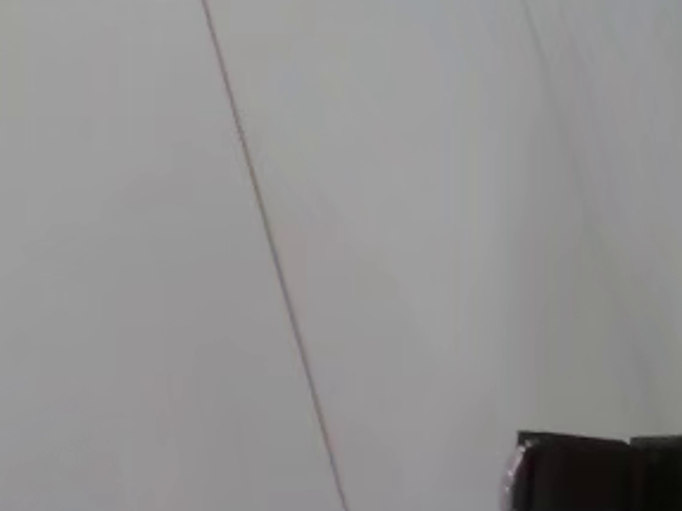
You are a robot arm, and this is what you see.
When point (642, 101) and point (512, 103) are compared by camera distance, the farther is point (642, 101).
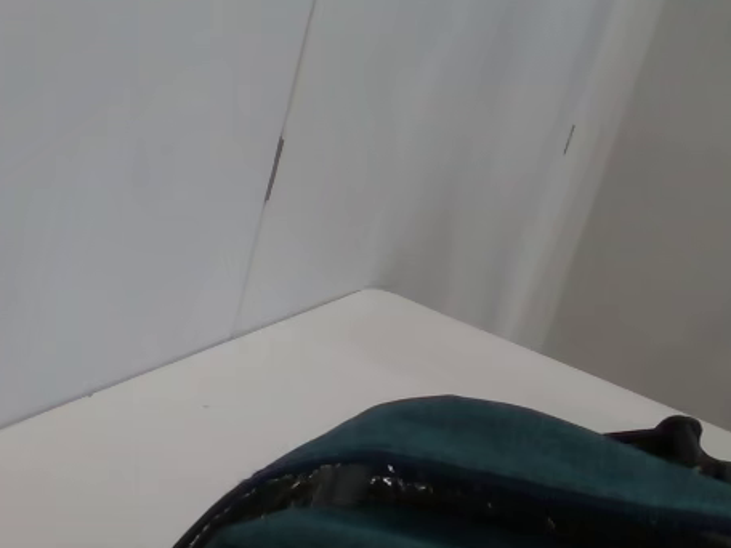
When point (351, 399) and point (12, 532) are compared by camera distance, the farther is point (351, 399).
